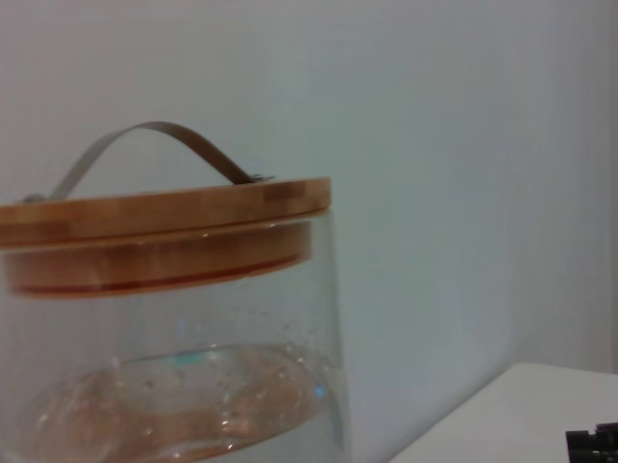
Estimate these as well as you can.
Between the surface at x=514, y=340 and the surface at x=436, y=359, the lens is nearest to the surface at x=436, y=359.
The surface at x=63, y=150 is at a depth of 33.1 cm.
Of the surface at x=563, y=233 and the surface at x=34, y=184, the one nearer the lens is the surface at x=34, y=184.
The camera's distance to the surface at x=411, y=408 comes out to 67.2 cm.
The depth at the surface at x=424, y=121 is 64.2 cm.
The real-world distance between the surface at x=34, y=184 and the surface at x=63, y=150 is approximately 2.5 cm.
The surface at x=563, y=233 and the surface at x=514, y=340 are 20.0 cm apart.
The straight-line distance between the surface at x=436, y=359 and the surface at x=424, y=121 is 28.1 cm.
